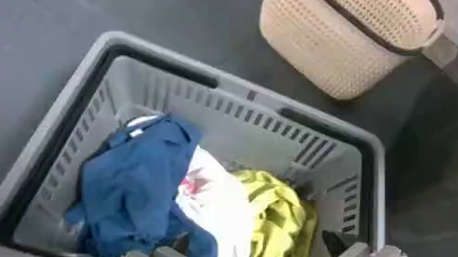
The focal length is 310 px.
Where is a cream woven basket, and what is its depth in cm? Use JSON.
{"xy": [344, 34], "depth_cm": 58.4}
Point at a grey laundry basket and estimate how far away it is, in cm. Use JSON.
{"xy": [134, 80], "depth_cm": 45.1}
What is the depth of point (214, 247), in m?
0.449
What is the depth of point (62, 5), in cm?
67.5
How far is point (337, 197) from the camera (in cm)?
48.2
